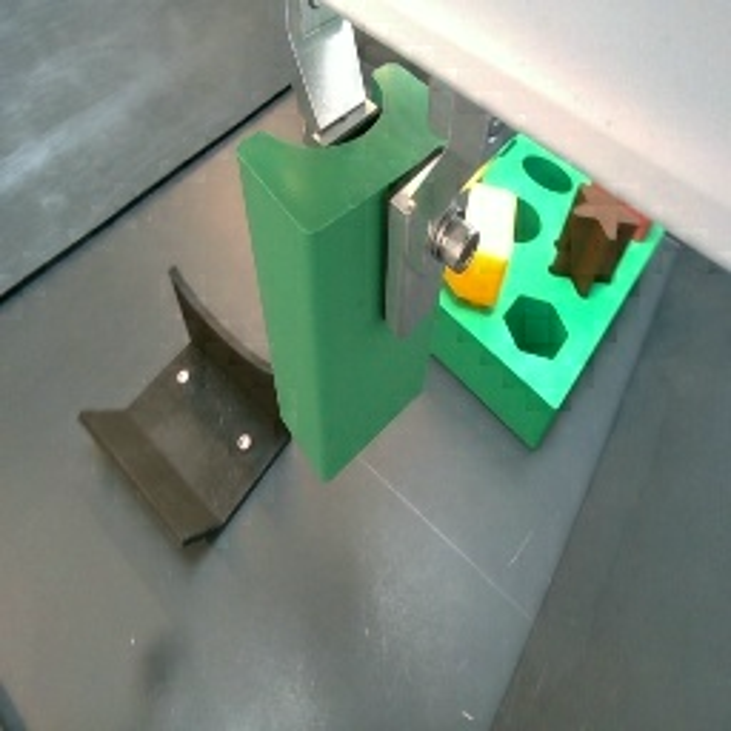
Question: Not the pixel distance, the real one: how far is point <252, 429> from point <646, 292>? Tell me briefly.
Answer: Close to 40.8 centimetres.

Question: Point <612, 569> from point <38, 469>, distance? Tell me briefly.
Answer: They're about 42.7 centimetres apart.

Question: From where this photo was taken, how far away is point <21, 364>? Tell me briefly.
Answer: Point <21, 364> sits about 39.2 centimetres away.

